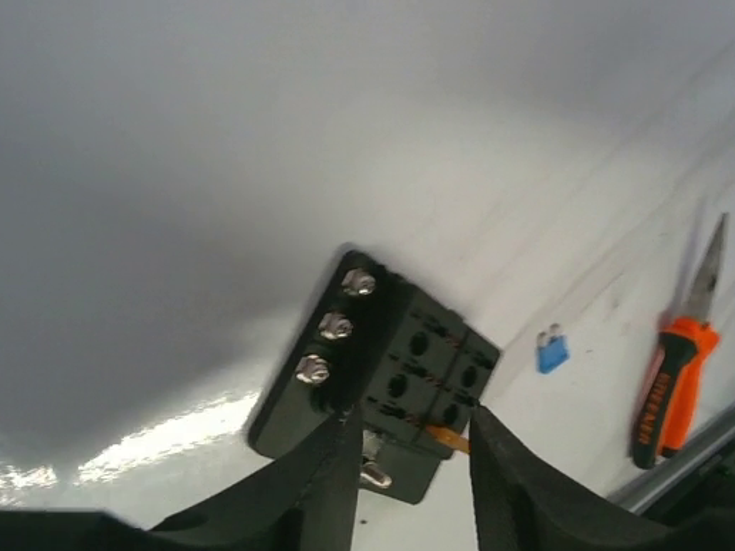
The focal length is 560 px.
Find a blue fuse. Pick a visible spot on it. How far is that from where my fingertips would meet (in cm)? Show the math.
Where the fingertips would meet: at (390, 411), depth ≈ 15.0 cm
Blue fuse: at (551, 352), depth ≈ 26.4 cm
Forward = object depth − fingertip depth = 26.4 − 15.0 = 11.4 cm
Right of the fingertips ≈ 7.2 cm
Down from the fingertips ≈ -1.4 cm
Total distance = √(forward² + right² + down²) = √(11.4² + 7.2² + (-1.4)²) = 13.6 cm
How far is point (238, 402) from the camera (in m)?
0.17
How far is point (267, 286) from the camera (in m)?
0.16
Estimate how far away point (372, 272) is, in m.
0.18
